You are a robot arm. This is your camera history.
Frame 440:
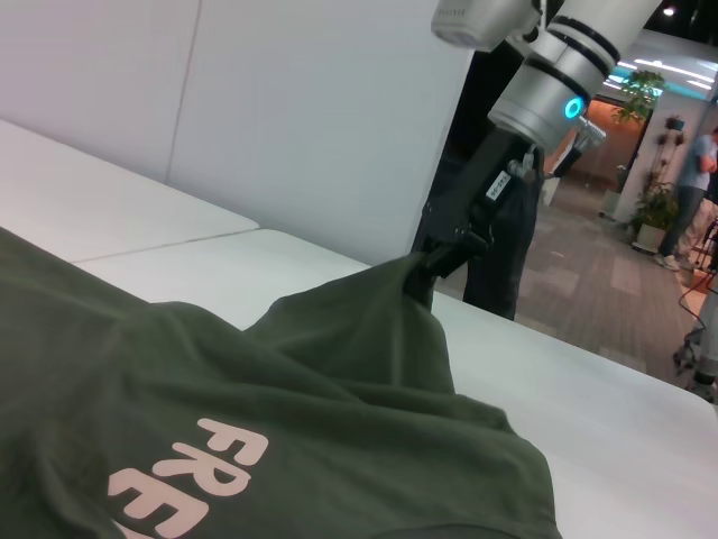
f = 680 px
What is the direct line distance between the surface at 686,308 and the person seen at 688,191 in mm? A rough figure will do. 1552 millimetres.
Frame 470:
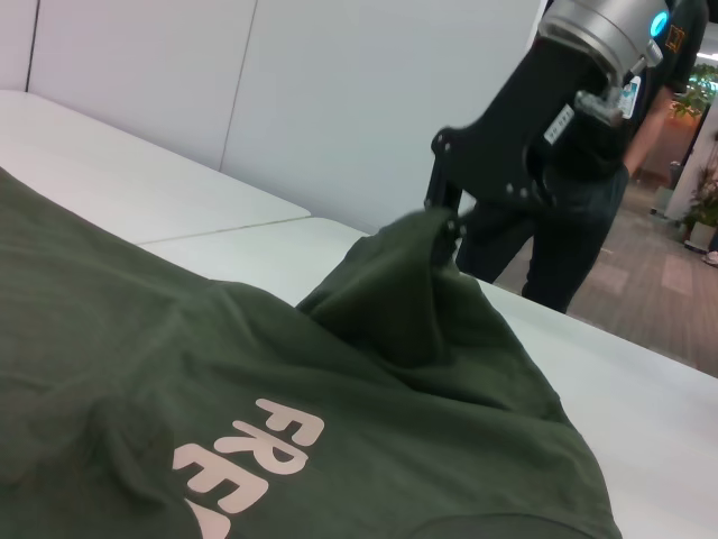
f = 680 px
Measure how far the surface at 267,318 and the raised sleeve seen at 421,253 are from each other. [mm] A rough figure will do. 121 millimetres.
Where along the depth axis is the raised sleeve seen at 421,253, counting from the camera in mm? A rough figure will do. 447 millimetres.
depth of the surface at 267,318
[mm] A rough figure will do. 484 millimetres.
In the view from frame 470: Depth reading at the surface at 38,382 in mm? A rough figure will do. 391 millimetres.
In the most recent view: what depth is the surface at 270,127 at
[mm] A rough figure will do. 1009 millimetres.
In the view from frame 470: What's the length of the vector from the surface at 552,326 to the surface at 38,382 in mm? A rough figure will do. 560 millimetres.
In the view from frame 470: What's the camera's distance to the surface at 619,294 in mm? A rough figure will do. 3602 millimetres.
